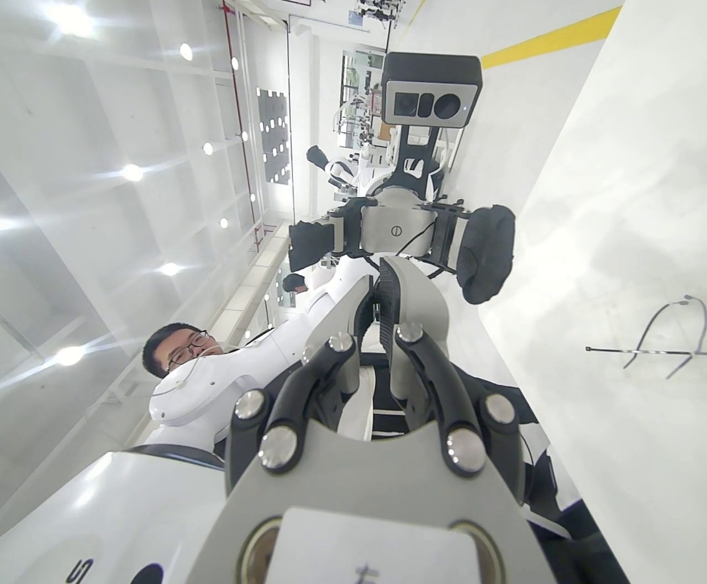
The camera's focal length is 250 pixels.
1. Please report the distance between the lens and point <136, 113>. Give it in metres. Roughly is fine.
3.66 metres
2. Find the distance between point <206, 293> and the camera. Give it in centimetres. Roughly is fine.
510 centimetres
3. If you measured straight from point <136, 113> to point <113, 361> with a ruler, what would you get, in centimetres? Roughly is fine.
370 centimetres
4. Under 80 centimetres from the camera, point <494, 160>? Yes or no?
No
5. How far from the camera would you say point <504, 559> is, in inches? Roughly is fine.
2 inches
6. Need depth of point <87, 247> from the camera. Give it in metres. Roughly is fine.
3.26 metres
